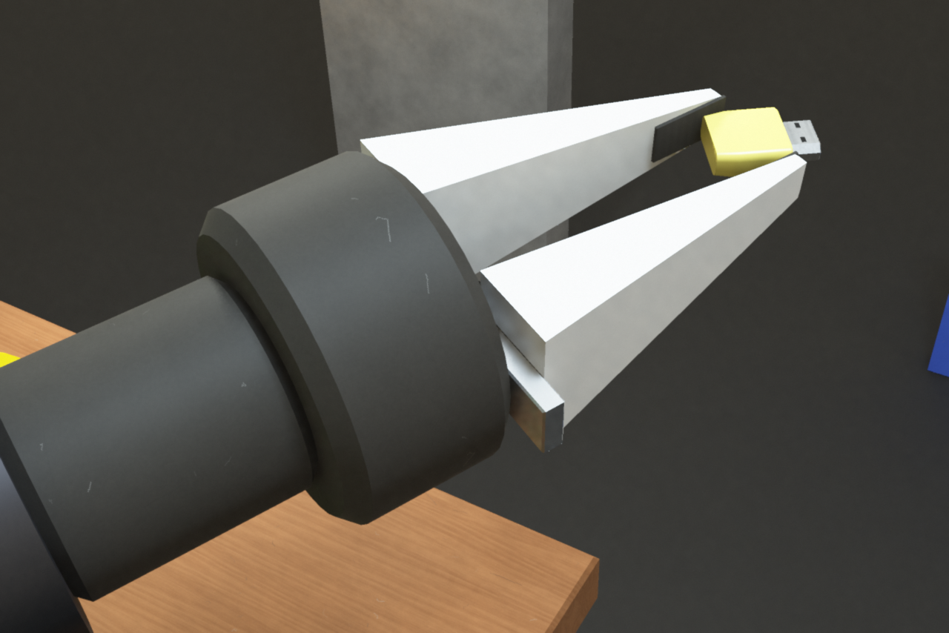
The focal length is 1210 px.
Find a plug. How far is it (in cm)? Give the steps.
Position in the image: (754, 140)
Edges: (704, 149), (812, 127)
Size in pixels = √((812 - 704)² + (149 - 127)²) = 110 px
True size ≈ 3.1 cm
Depth = focal length × true size / size in pixels = 1210 × 3.1 / 110 = 34.1 cm
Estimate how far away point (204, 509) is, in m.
0.26
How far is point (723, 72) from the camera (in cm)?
213.3
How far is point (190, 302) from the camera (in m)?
0.27
